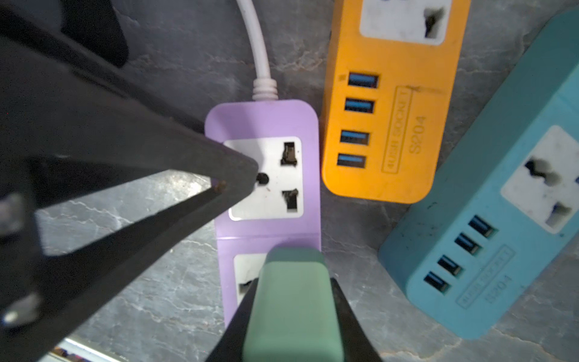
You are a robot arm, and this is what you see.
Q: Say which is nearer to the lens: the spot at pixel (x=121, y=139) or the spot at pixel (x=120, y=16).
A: the spot at pixel (x=121, y=139)
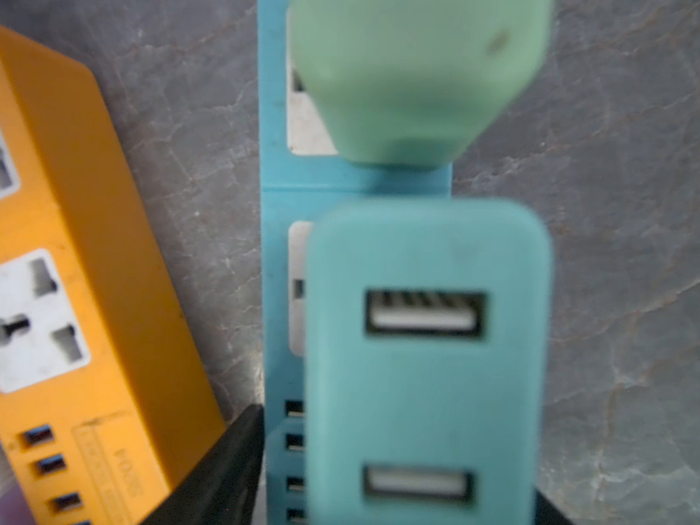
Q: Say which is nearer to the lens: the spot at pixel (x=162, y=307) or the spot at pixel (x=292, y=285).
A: the spot at pixel (x=292, y=285)
